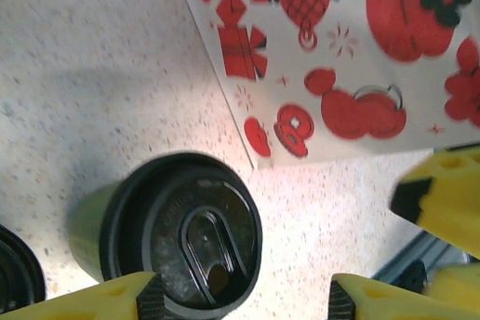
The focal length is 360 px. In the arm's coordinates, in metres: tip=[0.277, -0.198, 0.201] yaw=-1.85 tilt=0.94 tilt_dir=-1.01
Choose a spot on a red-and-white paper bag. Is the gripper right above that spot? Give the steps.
Red-and-white paper bag: at (360, 37)
Spot straight below the gripper: (117, 263)
Error right in the image ≈ 0.132 m
Error up in the image ≈ 0.132 m
Image right, in the arm's axes = (cos(yaw), sin(yaw)) = (cos(-1.85), sin(-1.85)) = (-0.276, -0.961)
Image up, in the arm's axes = (-sin(yaw), cos(yaw)) = (0.961, -0.276)
Move = error right × image right + error up × image up = 0.132 × (-0.276, -0.961) + 0.132 × (0.961, -0.276) = (0.090, -0.163) m
Target = tip + move = (0.277, -0.198) + (0.090, -0.163) = (0.367, -0.361) m
Distance to move = √(0.090² + (-0.163)²) = 0.186 m
Lined up (within 0.02 m)? 0.186 ≥ 0.02, so no
